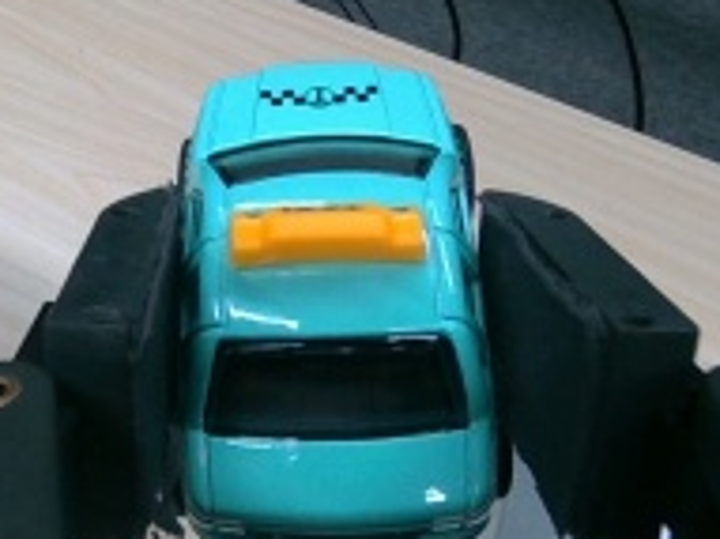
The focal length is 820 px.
- Is the spot at pixel <107, 24> farther from the camera than the teal toy taxi at <329, 314>?
= yes
- Report the point-to-point distance between the spot at pixel <35, 537> and the teal toy taxi at <329, 314>. (in m) Number only.
= 0.042
- Quick one: depth of the spot at pixel <714, 77> (m)? Number only.
= 1.441
